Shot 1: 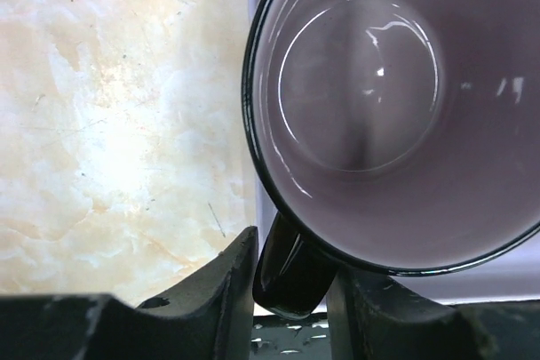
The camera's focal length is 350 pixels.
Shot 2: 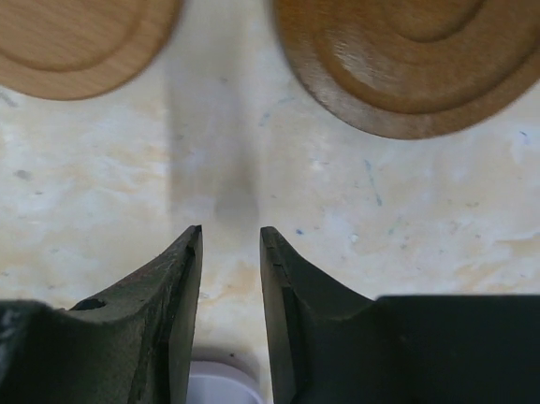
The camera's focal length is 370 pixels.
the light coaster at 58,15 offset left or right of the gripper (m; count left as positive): 0.058
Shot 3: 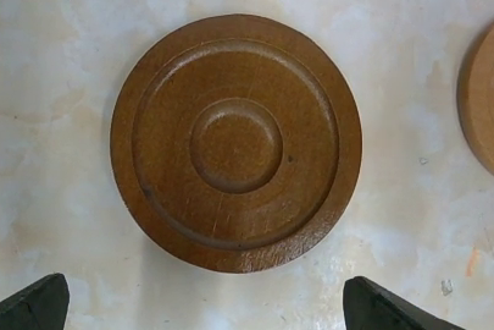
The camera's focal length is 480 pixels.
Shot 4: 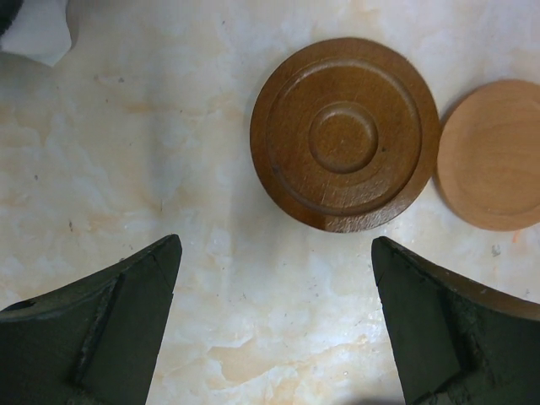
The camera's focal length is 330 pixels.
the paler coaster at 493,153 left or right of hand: right
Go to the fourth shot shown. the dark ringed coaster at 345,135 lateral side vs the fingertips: right
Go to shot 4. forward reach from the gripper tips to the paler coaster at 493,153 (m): 0.067
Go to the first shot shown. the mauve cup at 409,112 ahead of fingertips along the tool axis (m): 0.048
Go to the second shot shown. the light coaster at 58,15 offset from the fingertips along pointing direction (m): 0.043
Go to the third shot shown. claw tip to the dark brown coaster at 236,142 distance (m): 0.084
